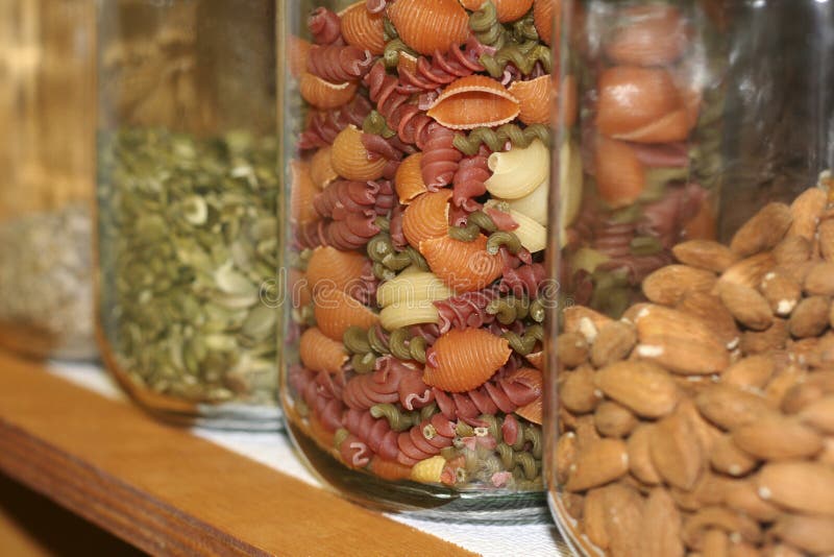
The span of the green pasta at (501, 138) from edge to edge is 0.8 centimetres.
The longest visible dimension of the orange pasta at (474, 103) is 2.8 centimetres.
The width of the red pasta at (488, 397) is 1.0 centimetres.
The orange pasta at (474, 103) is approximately 1.6 centimetres in width.
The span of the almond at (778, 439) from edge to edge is 1.1 centimetres.
